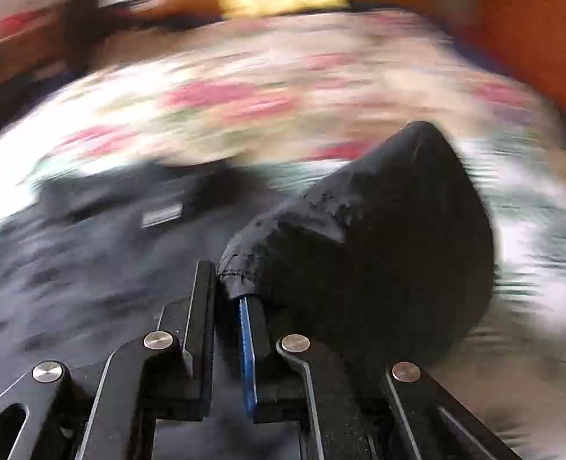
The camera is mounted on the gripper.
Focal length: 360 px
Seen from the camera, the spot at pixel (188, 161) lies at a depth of 58 cm.
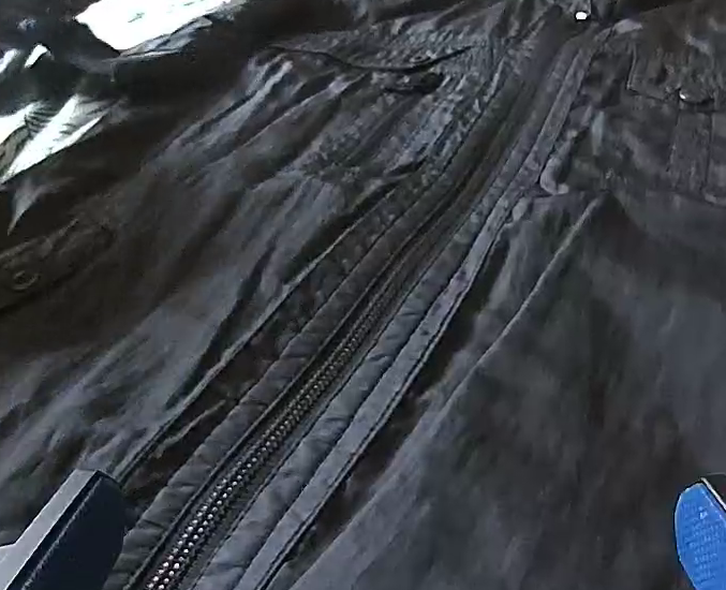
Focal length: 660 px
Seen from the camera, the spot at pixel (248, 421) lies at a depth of 18 cm.
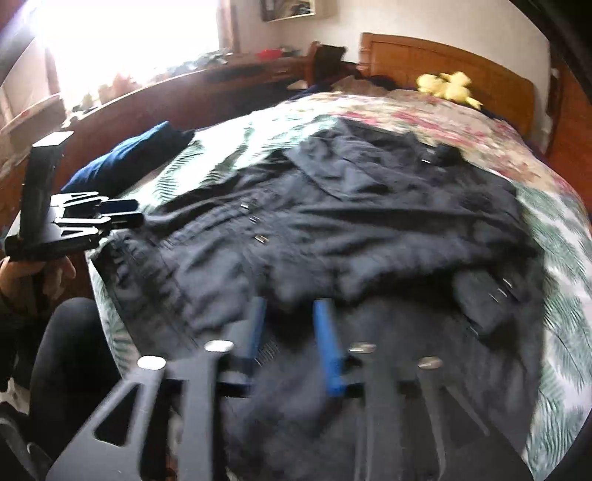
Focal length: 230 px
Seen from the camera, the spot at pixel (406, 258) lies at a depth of 19 cm.
